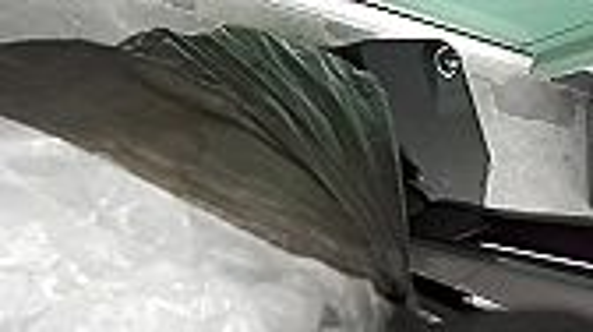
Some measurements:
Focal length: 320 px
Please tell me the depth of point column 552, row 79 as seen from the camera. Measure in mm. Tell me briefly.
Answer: The depth is 1262 millimetres.
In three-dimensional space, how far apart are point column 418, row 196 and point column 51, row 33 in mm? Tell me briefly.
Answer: About 749 millimetres.
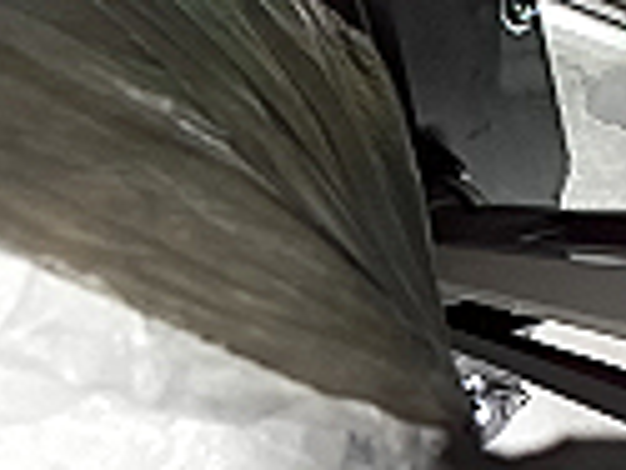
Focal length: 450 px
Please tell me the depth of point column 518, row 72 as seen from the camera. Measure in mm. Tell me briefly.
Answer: The depth is 558 millimetres.
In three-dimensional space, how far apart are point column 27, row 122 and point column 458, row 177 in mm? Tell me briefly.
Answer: About 467 millimetres.
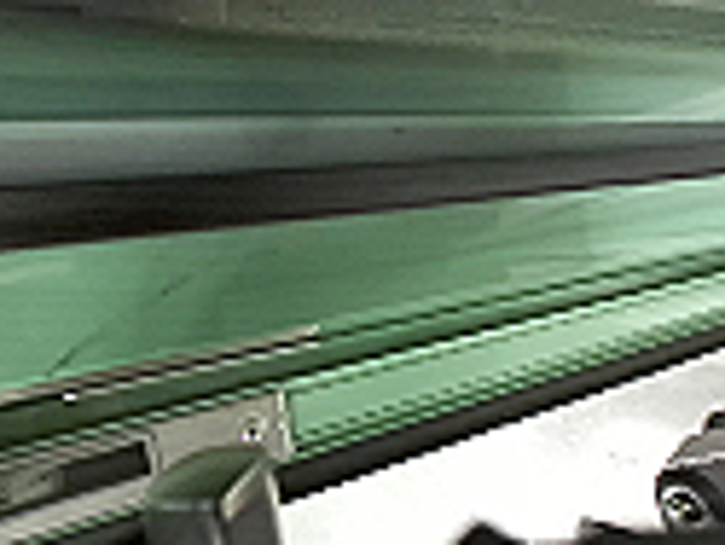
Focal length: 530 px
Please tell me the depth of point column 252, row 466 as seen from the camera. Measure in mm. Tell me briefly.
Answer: The depth is 114 millimetres.
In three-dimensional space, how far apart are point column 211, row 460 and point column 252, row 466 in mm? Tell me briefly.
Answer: About 10 millimetres.
